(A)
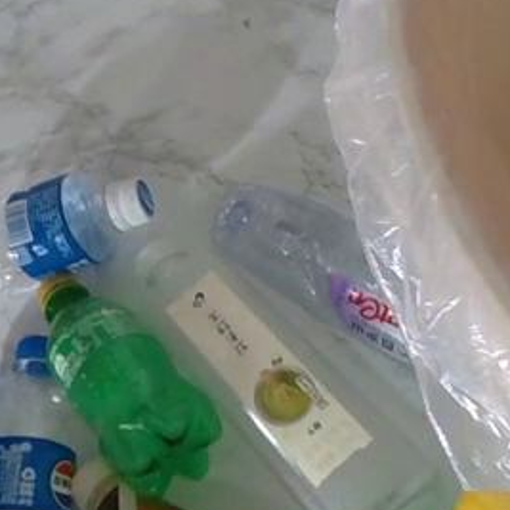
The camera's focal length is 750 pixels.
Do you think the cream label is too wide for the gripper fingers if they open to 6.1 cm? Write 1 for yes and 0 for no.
0
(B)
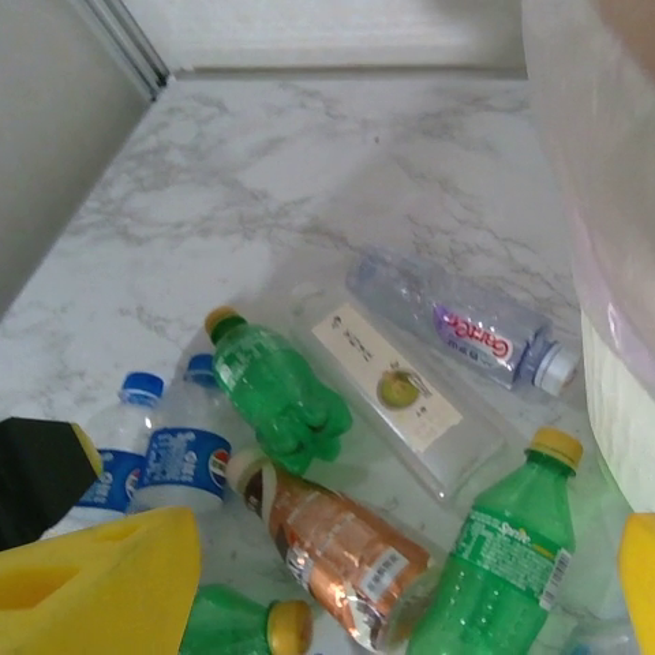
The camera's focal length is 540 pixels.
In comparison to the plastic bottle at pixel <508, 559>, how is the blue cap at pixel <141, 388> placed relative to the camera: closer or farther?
farther
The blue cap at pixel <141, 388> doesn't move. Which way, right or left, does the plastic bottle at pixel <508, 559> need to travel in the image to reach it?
left
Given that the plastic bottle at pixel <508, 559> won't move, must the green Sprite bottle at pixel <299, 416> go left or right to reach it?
right
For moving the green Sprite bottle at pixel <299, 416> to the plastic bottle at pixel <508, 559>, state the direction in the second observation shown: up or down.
down
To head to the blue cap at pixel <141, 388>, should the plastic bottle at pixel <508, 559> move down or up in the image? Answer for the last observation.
up
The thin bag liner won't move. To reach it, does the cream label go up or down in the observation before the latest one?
up
